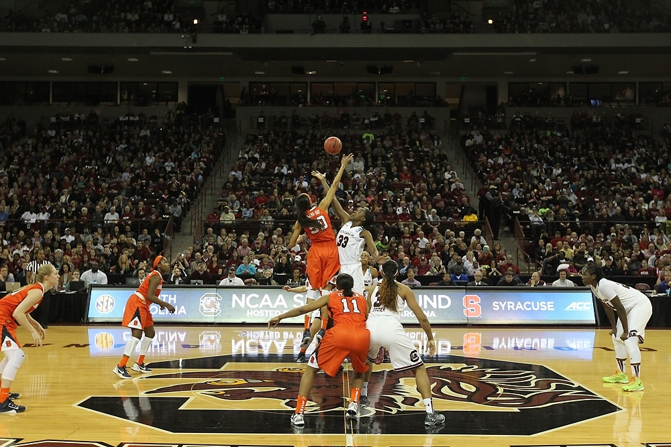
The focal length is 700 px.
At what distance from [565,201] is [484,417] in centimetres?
1751

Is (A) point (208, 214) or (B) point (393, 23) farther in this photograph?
(B) point (393, 23)

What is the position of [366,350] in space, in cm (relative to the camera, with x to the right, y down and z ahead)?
(32, 133, 726)

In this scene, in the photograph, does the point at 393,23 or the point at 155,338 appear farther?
the point at 393,23

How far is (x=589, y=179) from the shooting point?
26562 mm

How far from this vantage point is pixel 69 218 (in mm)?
23141

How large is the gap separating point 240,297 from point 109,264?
15.6ft

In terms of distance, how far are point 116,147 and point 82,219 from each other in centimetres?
772

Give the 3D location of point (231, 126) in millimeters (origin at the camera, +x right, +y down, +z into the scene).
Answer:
(-5092, -4779, 34281)

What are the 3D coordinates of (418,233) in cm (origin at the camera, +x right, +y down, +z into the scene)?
(247, 30, 2077)

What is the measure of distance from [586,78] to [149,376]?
31347mm

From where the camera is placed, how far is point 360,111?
33.3m

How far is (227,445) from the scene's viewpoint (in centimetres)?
663

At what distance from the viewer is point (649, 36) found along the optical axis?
2920 centimetres

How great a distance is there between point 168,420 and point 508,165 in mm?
22213

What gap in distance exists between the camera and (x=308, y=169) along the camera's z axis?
2638 centimetres

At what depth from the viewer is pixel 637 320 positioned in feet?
30.7

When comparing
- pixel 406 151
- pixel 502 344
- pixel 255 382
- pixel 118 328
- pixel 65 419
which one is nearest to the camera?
pixel 65 419

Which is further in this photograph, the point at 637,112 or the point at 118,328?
the point at 637,112

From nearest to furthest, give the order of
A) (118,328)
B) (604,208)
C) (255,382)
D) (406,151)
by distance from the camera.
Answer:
(255,382)
(118,328)
(604,208)
(406,151)

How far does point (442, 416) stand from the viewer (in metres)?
7.41

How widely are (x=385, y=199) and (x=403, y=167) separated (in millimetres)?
3460

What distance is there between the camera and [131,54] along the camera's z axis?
31.2 meters
